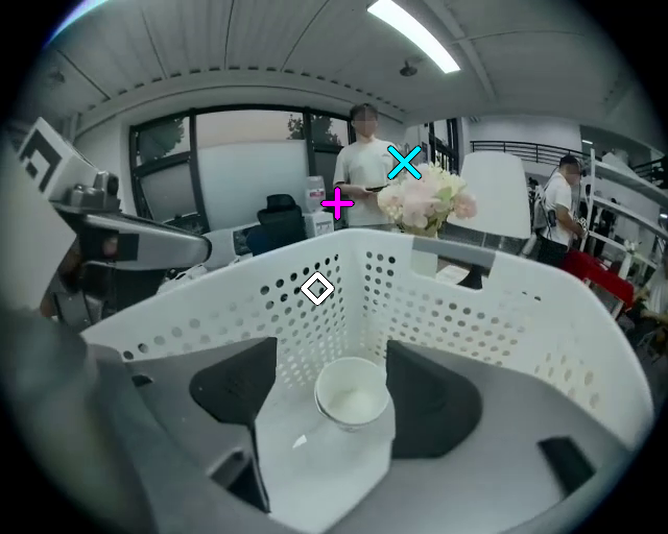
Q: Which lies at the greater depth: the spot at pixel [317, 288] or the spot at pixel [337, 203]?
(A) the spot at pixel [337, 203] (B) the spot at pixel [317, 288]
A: (A) the spot at pixel [337, 203]
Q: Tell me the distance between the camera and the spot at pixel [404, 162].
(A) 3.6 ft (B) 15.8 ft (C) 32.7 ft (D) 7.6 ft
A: (D) 7.6 ft
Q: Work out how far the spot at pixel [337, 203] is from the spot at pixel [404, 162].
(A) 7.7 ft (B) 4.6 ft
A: (B) 4.6 ft
